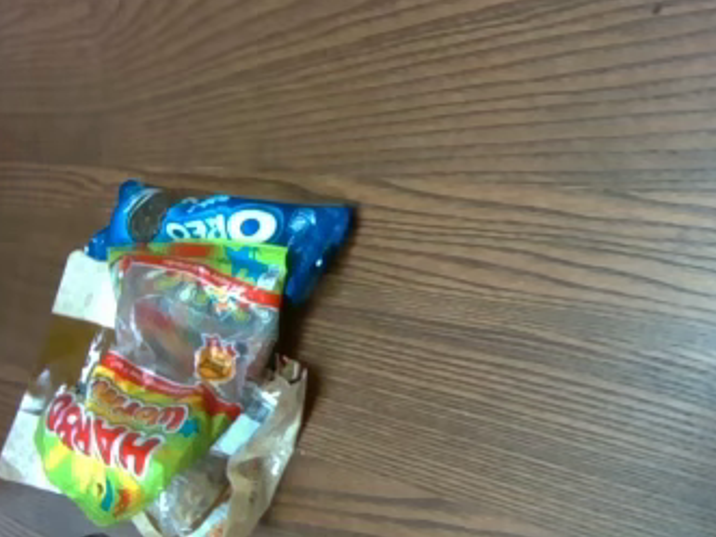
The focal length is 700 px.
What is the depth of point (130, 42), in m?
0.501
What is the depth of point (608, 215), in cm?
32.8
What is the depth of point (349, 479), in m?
0.397
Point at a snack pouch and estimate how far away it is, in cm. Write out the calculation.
Pixel: (130, 425)
Endpoints: (96, 523), (212, 245)
Size in pixels = sqrt((212 - 96)^2 + (523 - 245)^2) = 301 px
Real size: about 15.8 cm
Distance = focal length * real size / size in pixels = 700 * 15.8 / 301 = 36.7 cm
